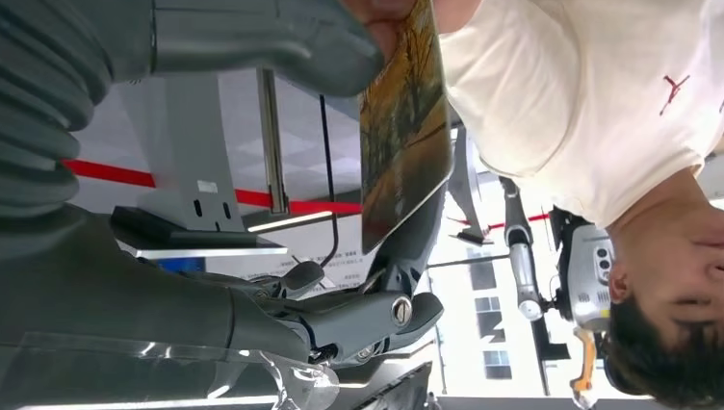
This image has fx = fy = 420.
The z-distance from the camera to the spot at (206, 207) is 1069 millimetres.
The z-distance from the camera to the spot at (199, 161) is 1103 millimetres.
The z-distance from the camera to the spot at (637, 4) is 544 millimetres.
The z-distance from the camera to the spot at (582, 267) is 1574 millimetres.
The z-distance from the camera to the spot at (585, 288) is 1559 millimetres.
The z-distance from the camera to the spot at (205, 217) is 1049 millimetres.
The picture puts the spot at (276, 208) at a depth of 1422 millimetres.
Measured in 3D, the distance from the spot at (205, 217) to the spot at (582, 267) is 1358 millimetres.
